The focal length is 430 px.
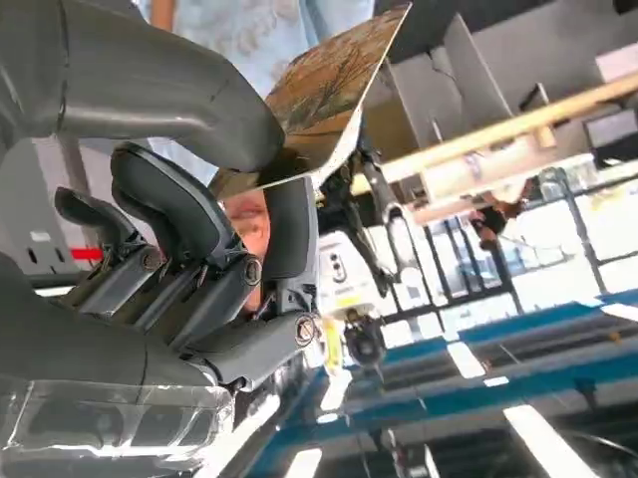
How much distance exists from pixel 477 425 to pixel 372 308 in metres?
1.906

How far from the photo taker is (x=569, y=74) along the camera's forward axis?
2.553 metres

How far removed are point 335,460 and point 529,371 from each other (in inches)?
68.72

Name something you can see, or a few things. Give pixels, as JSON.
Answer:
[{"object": "card", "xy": [325, 90]}]

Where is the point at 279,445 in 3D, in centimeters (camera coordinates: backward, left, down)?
(-360.6, 33.8, 175.1)

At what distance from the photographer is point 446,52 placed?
277.7 cm

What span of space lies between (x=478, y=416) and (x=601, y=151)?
203.6cm

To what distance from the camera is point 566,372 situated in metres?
3.571

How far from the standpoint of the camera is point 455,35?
2634 millimetres

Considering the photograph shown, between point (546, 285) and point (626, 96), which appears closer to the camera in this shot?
point (626, 96)

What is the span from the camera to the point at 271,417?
13.477ft

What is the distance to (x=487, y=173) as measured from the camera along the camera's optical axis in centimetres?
268.1

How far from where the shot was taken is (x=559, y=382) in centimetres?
355.9

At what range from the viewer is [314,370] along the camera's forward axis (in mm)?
5245

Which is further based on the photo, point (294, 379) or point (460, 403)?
point (294, 379)

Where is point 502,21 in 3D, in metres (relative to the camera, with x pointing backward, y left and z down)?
(-2.674, -1.090, -1.302)

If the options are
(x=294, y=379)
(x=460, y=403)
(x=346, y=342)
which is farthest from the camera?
(x=294, y=379)

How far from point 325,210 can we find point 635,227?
4.325 meters
